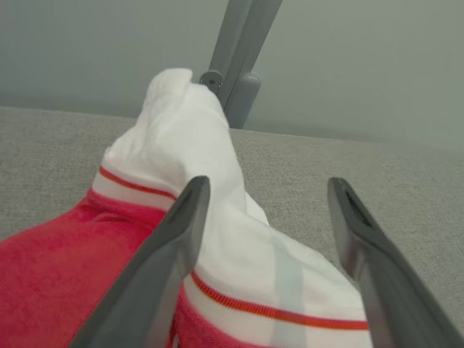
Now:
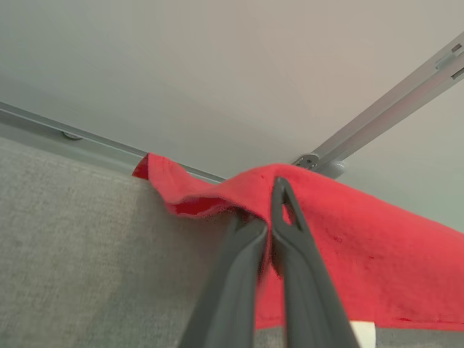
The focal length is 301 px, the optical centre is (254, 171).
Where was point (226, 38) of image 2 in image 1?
out of view
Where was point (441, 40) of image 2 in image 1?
out of view
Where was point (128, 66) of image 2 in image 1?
out of view
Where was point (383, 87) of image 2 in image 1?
out of view
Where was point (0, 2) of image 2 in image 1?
out of view
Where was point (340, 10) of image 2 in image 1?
out of view
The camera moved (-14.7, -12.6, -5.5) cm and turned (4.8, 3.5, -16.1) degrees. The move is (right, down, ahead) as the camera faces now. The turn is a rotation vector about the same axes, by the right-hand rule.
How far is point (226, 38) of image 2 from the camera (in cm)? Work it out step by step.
Match in image 1: out of view, so can't triangulate
Estimated depth ~ 35.8 cm
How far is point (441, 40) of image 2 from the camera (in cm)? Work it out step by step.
Match in image 1: out of view, so can't triangulate
Estimated depth ~ 35.7 cm
